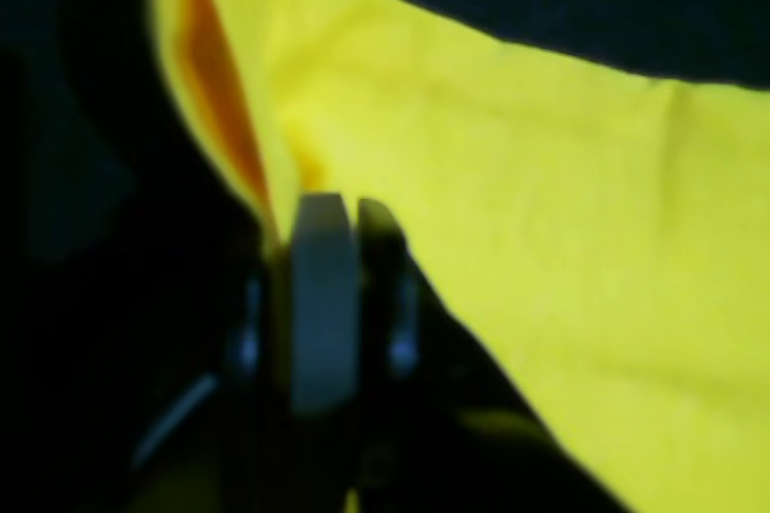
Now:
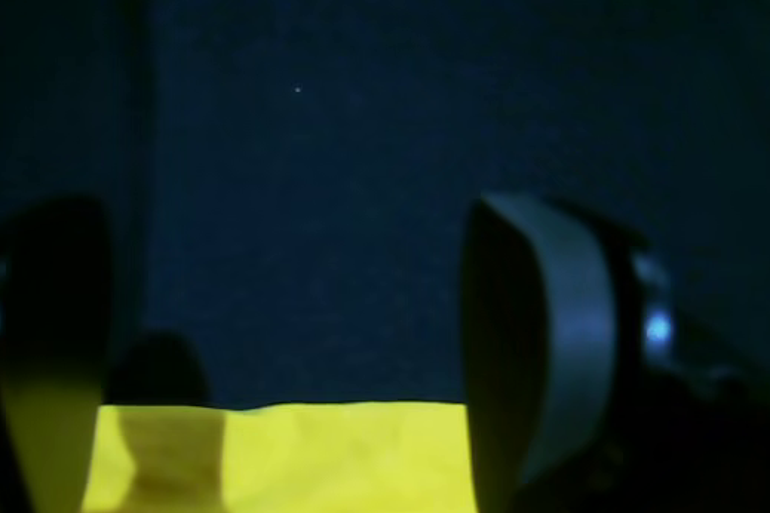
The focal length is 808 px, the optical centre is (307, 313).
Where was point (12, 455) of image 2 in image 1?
on the gripper
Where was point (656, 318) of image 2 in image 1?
on the gripper
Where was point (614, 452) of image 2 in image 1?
on the gripper
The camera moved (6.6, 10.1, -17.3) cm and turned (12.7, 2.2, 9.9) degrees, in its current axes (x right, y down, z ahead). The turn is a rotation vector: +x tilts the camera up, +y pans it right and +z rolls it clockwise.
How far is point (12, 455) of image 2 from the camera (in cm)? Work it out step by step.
In image 1: it moves with the camera, so can't triangulate
Depth ≈ 8.3 cm
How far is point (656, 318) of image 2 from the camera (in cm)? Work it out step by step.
In image 1: it moves with the camera, so can't triangulate
Depth ≈ 7.6 cm
